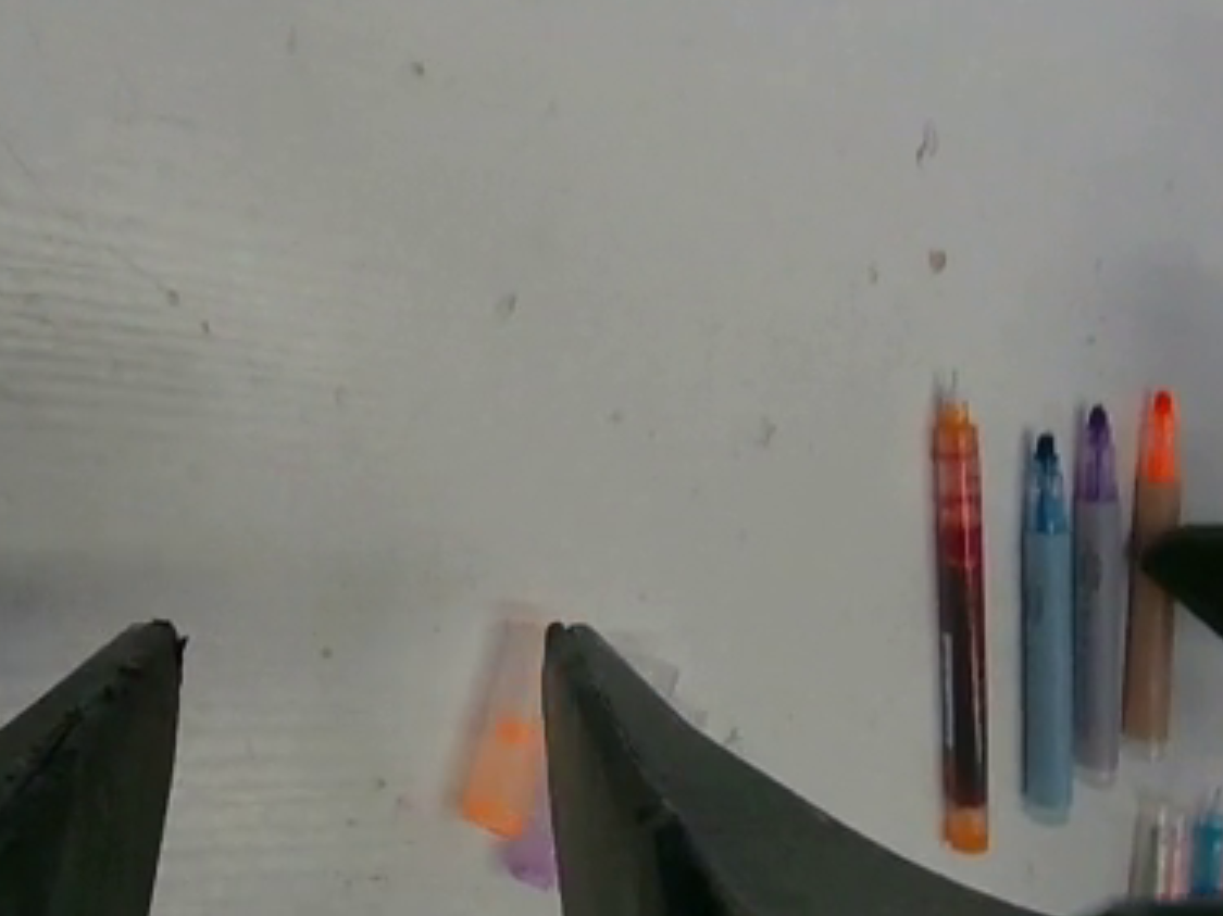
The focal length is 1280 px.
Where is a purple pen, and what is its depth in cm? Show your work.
Pixel: (1103, 552)
Edges: (1099, 405), (1099, 780)
Apparent size = 780 - 405 = 375 px
Actual size ≈ 10.3 cm
Distance = focal length · actual size / apparent size = 1280 · 10.3 / 375 = 35.2 cm
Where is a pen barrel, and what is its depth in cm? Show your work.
Pixel: (1146, 702)
Edges: (1145, 744), (1157, 484)
Apparent size = √((1157 - 1145)² + (744 - 484)²) = 260 px
Actual size ≈ 7.8 cm
Distance = focal length · actual size / apparent size = 1280 · 7.8 / 260 = 38.4 cm
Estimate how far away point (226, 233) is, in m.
0.206
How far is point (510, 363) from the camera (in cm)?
23.9
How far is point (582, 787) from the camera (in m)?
0.116
